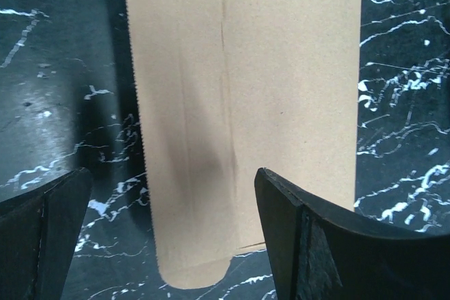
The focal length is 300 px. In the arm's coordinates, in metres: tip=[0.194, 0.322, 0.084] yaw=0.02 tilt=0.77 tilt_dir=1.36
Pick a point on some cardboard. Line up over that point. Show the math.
Cardboard: at (245, 37)
Going straight down, the gripper lands at: (165, 167)
Error right in the image ≈ 0.044 m
Error up in the image ≈ 0.071 m
Image right, in the arm's axes = (cos(yaw), sin(yaw)) = (cos(0.02), sin(0.02)) = (1.000, 0.020)
Image up, in the arm's axes = (-sin(yaw), cos(yaw)) = (-0.020, 1.000)
Move = error right × image right + error up × image up = 0.044 × (1.000, 0.020) + 0.071 × (-0.020, 1.000) = (0.043, 0.072) m
Goal = tip + move = (0.194, 0.322) + (0.043, 0.072) = (0.237, 0.394) m
Distance to move = √(0.043² + 0.072²) = 0.084 m
Lined up already (within 0.02 m)? 0.084 ≥ 0.02, so no
